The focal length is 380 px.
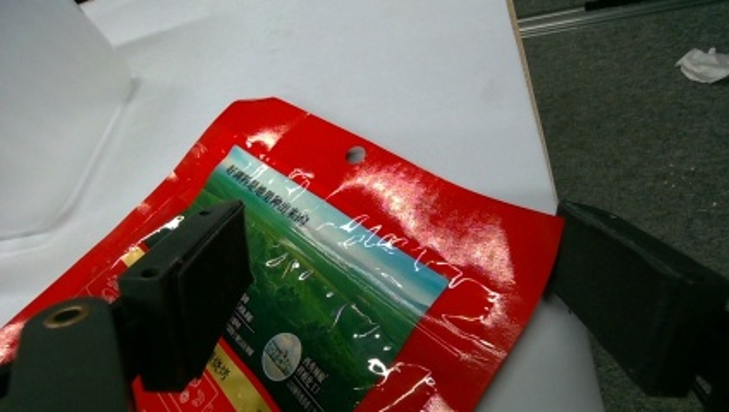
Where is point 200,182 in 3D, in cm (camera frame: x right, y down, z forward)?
(-7.2, -1.0, 16.5)

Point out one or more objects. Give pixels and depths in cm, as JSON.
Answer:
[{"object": "crumpled paper scrap", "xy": [704, 66], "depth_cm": 80.7}]

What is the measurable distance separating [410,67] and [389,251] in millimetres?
91

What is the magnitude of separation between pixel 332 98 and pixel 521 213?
10.2 centimetres

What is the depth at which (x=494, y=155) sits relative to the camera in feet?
0.42

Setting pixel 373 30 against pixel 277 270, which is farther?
pixel 373 30

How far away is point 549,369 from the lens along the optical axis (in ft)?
0.30

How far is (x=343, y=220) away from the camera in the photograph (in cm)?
13.1

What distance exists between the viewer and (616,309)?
71mm

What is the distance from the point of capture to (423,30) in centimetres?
17.8

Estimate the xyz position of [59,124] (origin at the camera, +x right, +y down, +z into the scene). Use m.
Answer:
(-0.160, -0.043, 0.195)

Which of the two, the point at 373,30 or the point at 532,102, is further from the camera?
the point at 373,30

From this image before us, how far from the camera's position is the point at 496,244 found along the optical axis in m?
0.11

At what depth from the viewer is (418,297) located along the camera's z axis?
110 mm

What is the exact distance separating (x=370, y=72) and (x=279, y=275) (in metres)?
0.10

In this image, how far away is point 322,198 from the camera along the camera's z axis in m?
0.14

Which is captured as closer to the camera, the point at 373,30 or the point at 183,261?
the point at 183,261

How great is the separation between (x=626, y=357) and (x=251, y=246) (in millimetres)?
113
